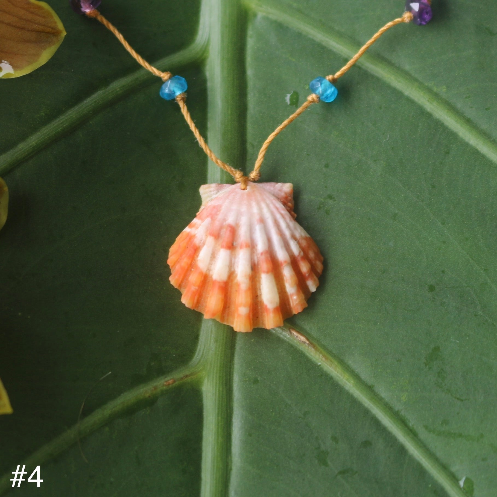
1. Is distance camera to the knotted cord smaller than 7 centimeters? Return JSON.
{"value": false}
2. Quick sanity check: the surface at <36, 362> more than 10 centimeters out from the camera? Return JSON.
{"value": true}
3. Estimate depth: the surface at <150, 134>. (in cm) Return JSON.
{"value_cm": 13.9}
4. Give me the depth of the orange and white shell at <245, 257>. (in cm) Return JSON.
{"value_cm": 13.2}
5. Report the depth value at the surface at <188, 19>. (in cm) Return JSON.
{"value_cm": 14.1}
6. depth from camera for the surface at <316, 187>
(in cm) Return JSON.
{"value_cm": 13.9}
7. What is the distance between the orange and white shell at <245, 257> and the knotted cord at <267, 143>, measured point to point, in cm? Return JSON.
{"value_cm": 2.1}
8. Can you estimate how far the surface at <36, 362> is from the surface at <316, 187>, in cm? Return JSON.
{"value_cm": 6.0}
